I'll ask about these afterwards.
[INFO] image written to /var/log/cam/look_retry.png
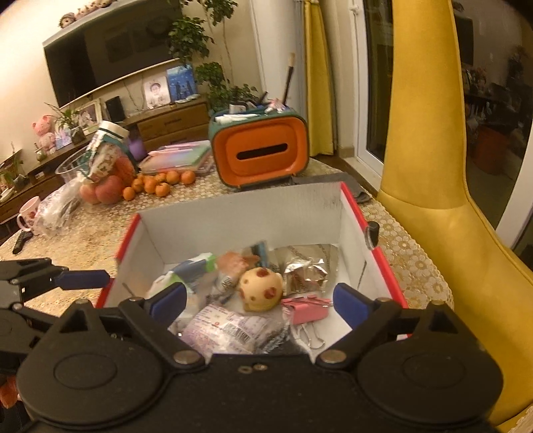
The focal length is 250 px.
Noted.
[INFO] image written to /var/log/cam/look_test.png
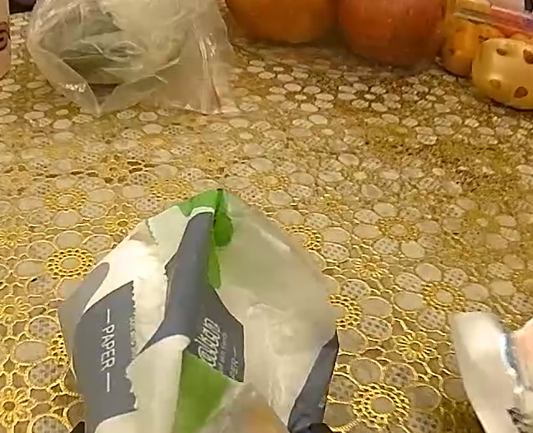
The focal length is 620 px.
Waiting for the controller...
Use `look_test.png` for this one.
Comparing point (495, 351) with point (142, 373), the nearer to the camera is point (142, 373).
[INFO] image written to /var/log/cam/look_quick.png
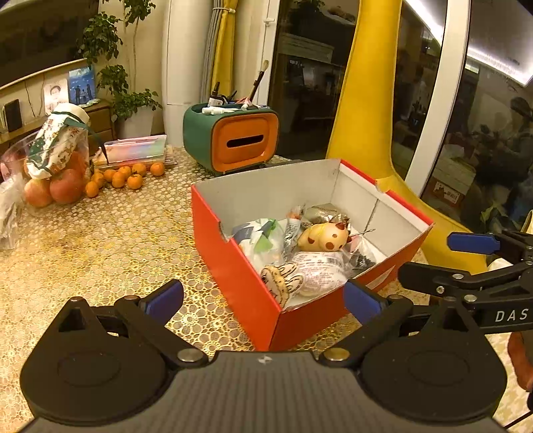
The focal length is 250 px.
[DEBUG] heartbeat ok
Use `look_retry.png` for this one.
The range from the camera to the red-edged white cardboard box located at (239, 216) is 33.0 centimeters.
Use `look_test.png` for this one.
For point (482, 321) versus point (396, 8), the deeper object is point (396, 8).
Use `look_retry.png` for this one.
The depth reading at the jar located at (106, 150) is 52.1 centimeters.
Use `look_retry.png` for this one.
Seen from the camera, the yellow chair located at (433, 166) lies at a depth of 34.3 centimeters.
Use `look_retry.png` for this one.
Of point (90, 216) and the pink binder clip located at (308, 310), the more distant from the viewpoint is point (90, 216).
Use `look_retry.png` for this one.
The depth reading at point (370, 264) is 22.4 centimeters.
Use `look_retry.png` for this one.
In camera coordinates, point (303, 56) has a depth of 122.8 centimeters.
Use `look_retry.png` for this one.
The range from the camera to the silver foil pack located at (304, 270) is 29.1 centimeters.
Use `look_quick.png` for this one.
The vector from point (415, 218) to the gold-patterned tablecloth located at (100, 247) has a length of 50.8 centimeters.
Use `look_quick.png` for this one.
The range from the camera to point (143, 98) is 139.5 centimeters.
